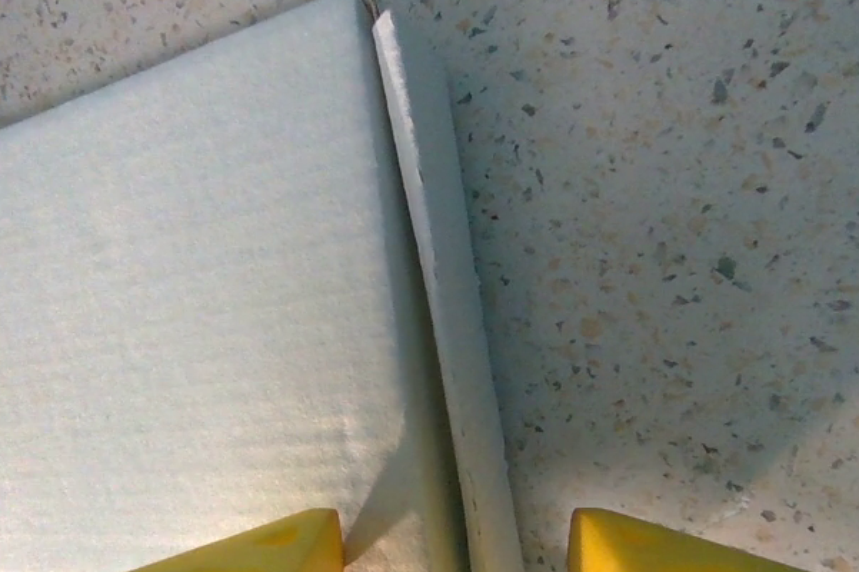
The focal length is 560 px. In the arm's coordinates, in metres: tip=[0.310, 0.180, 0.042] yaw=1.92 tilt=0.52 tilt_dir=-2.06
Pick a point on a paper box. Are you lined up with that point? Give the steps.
Paper box: at (226, 352)
Going straight down, the gripper lands at: (455, 538)
Offset right in the picture ~ -0.043 m
Offset up in the picture ~ 0.030 m
Picture right, in the arm's axes = (cos(yaw), sin(yaw)) = (cos(1.92), sin(1.92)) = (-0.342, 0.940)
Picture up, in the arm's axes = (-sin(yaw), cos(yaw)) = (-0.940, -0.342)
Move = offset right * picture right + offset up * picture up = -0.043 * (-0.342, 0.940) + 0.030 * (-0.940, -0.342) = (-0.013, -0.051) m
Goal = tip + move = (0.310, 0.180) + (-0.013, -0.051) = (0.297, 0.129) m
Distance to move = sqrt((-0.013)**2 + (-0.051)**2) = 0.053 m
Lined up (within 0.02 m)? 0.053 >= 0.02, so no
